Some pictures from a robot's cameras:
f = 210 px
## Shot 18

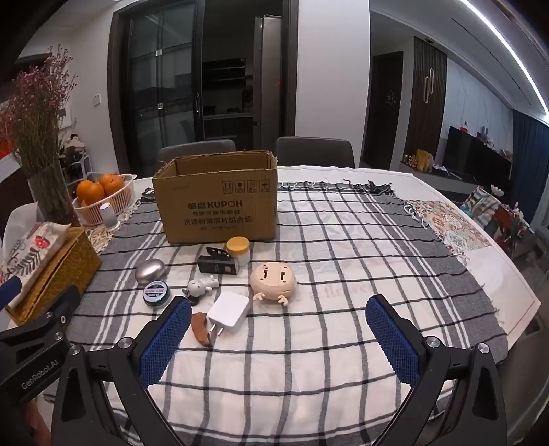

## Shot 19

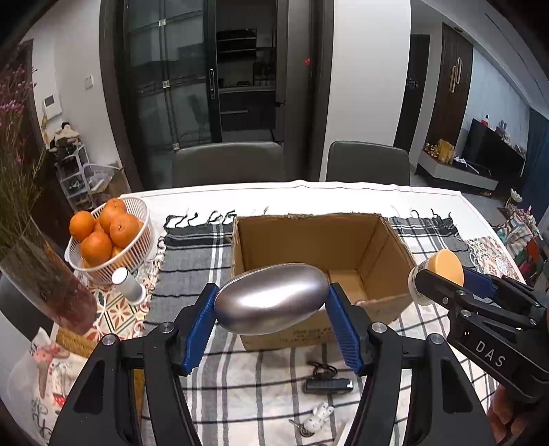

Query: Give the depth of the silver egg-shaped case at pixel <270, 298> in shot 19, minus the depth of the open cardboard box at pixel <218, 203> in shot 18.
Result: -26.5cm
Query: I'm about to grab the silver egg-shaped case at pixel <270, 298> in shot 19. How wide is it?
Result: 3.4cm
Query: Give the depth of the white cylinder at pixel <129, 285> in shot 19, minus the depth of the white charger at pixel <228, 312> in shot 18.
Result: 4.4cm
